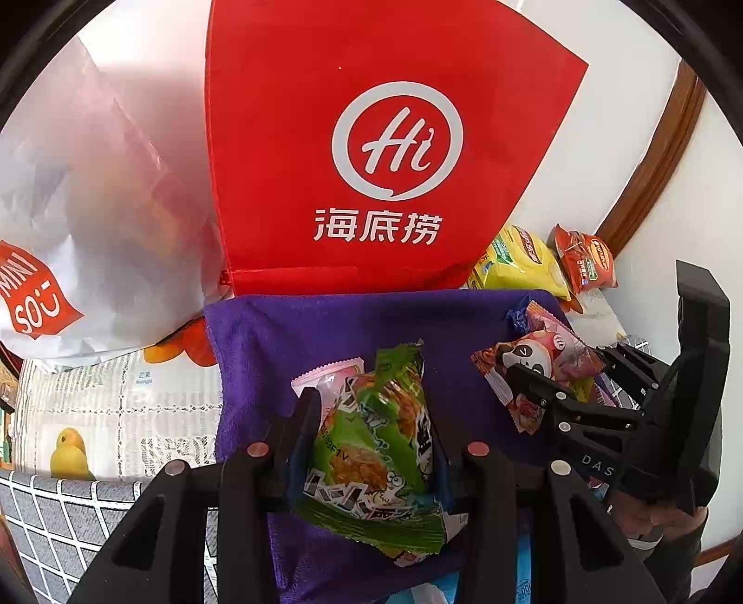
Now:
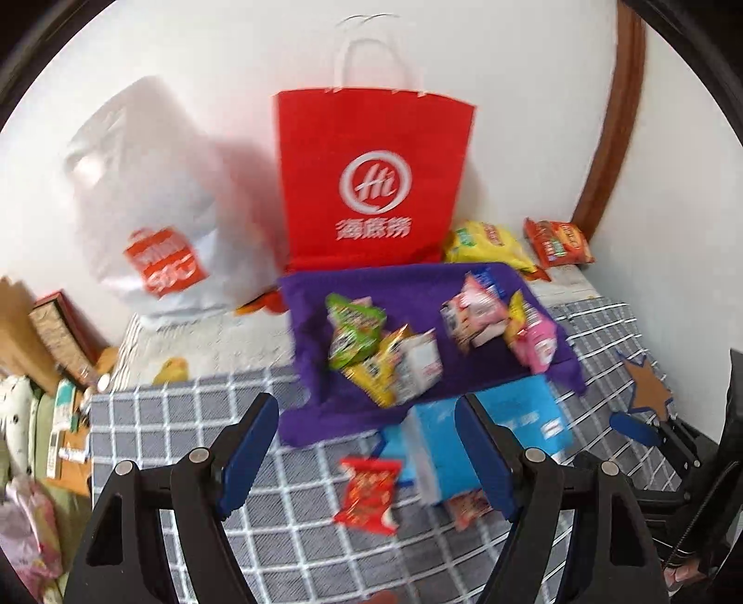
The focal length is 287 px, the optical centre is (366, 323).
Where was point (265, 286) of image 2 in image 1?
[189, 314]
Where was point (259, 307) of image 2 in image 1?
[179, 351]
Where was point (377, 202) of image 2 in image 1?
[396, 180]
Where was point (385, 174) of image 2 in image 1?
[419, 131]
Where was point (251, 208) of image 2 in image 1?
[164, 178]
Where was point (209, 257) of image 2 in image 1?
[72, 286]
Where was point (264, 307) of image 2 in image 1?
[186, 351]
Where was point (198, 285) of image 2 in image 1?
[74, 327]
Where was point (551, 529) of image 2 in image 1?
on the gripper
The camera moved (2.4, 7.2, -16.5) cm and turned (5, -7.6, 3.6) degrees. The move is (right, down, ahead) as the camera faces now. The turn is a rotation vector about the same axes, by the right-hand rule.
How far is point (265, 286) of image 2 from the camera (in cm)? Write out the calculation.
In image 1: (189, 314)
Lens distortion: too large to triangulate
Depth ≈ 38.7 cm
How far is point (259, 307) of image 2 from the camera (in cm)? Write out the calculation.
In image 1: (179, 351)
Lens distortion: too large to triangulate
Depth ≈ 38.1 cm
